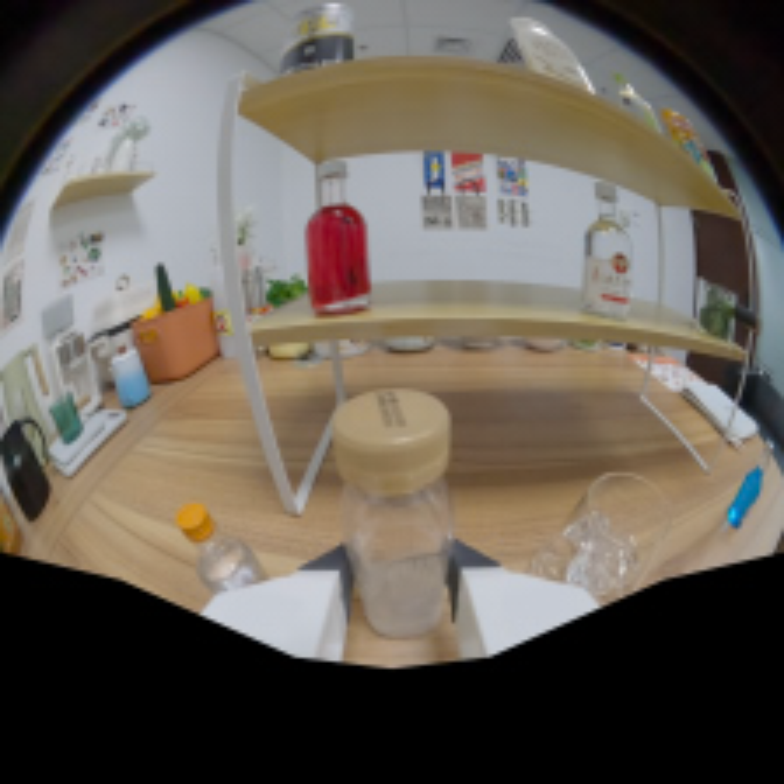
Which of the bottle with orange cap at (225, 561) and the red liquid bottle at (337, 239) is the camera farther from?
The red liquid bottle.
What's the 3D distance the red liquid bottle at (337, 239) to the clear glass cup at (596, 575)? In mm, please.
236 mm.
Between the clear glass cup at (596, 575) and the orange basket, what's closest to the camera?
The clear glass cup.
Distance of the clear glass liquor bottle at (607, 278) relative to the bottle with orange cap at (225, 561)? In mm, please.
273 mm.
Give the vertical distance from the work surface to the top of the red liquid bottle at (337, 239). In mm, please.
251 mm.
